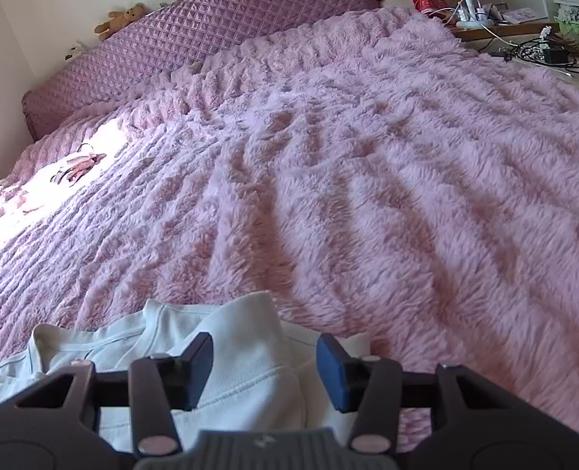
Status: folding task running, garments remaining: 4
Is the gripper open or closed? It is open.
I need to know: is the quilted purple headboard near (221,30) over 200cm from the camera? no
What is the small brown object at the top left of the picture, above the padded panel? It looks like a brown stuffed toy.
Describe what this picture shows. A black gripper is in front of a white garment lying on a bed with a fluffy pinkish-purple cover, with a quilted headboard behind and a cluttered surface at the top right.
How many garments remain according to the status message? 4 garments
